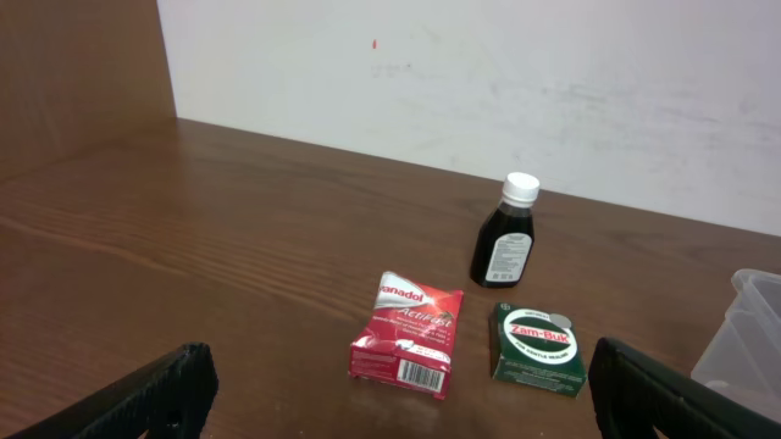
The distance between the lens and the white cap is 33.5 cm.
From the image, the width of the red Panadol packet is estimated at 6.1 cm.
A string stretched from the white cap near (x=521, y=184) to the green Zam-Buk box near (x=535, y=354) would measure 13.7 cm.
